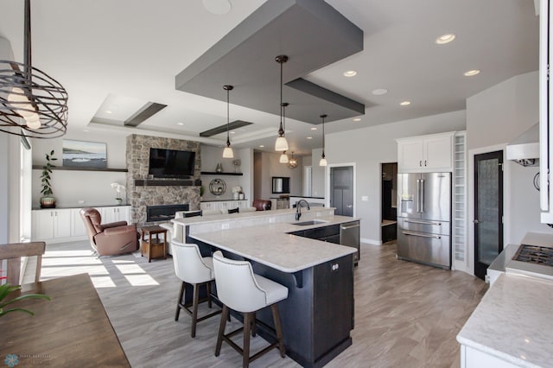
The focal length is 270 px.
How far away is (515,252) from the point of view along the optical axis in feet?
7.45

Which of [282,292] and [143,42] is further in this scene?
[143,42]

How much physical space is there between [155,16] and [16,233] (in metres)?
3.52

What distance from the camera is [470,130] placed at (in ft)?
14.2

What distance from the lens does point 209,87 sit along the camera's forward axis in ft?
11.4

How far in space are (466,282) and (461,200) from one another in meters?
1.42

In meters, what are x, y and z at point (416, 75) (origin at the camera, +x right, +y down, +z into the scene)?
(1.85, -1.44, 3.53)

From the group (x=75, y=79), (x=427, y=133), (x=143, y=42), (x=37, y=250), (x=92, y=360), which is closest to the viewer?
(x=92, y=360)

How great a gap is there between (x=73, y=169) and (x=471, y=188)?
8.93 metres

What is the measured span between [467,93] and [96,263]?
6977 mm

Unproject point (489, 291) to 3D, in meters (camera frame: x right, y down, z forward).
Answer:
(1.21, 0.61, 1.51)

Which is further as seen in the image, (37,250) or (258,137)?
(258,137)

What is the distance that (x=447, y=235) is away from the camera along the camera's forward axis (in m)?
4.69

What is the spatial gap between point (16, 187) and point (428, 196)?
6.45 m

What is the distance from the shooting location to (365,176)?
21.5ft

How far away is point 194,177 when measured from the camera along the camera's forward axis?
8.68 m

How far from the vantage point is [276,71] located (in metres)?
3.02

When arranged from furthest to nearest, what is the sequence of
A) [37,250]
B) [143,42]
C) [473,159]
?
[473,159] → [143,42] → [37,250]

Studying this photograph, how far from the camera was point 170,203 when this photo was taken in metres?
8.08

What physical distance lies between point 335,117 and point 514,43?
266 centimetres

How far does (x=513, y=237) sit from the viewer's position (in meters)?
3.54

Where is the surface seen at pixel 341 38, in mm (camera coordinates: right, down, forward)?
(570, -1272, 2320)

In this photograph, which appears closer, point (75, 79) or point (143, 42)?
point (143, 42)
